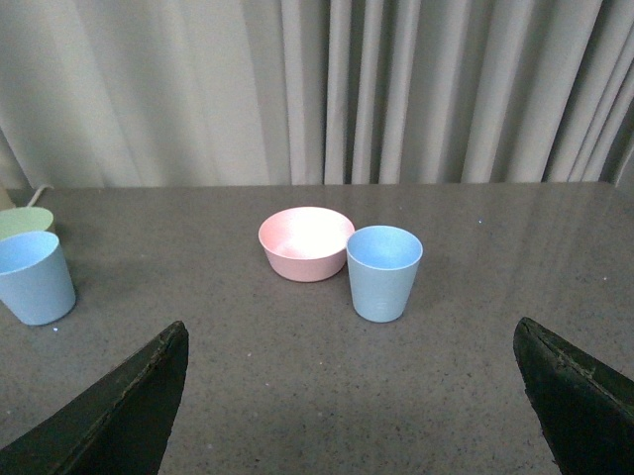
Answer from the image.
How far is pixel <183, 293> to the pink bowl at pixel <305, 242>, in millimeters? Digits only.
173

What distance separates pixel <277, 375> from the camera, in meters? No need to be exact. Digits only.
0.37

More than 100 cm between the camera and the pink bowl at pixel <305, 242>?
no

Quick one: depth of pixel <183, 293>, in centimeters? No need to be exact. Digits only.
47

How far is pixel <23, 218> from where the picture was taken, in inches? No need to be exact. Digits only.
23

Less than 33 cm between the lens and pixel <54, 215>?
no

